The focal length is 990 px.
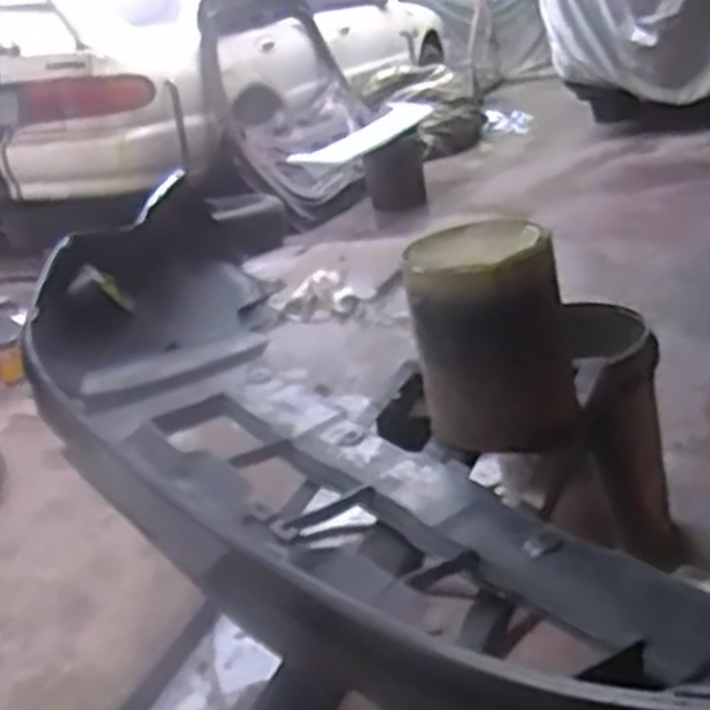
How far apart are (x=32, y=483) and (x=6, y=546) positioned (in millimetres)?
207

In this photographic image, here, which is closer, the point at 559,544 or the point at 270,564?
the point at 270,564

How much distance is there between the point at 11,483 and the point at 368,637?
1622 millimetres

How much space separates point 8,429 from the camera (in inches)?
88.42

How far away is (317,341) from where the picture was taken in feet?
8.86

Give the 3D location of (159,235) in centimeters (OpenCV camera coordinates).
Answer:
(-32.6, -19.9, 164.0)

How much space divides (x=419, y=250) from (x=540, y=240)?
13.0 centimetres

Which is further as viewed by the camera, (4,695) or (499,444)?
(4,695)

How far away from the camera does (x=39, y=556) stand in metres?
1.82

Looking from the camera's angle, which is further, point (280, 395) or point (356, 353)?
point (356, 353)

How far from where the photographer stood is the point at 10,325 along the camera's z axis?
8.643 ft

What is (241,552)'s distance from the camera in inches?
26.97

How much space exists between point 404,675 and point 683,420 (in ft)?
5.12

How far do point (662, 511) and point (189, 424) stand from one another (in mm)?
784

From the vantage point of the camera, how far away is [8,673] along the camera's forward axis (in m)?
1.61

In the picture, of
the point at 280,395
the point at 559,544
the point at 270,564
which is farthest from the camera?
the point at 280,395

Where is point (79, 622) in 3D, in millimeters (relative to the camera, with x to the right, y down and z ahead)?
(-457, 439, 1695)

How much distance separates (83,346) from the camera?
4.379ft

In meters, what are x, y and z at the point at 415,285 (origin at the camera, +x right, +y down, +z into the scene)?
(0.062, -0.072, 1.015)

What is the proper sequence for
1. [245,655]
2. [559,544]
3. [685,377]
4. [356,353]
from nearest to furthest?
[559,544] → [245,655] → [685,377] → [356,353]

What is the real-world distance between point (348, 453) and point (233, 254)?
0.66 m

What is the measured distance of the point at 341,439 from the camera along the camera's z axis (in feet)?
3.68

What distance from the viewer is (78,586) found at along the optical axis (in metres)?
1.75
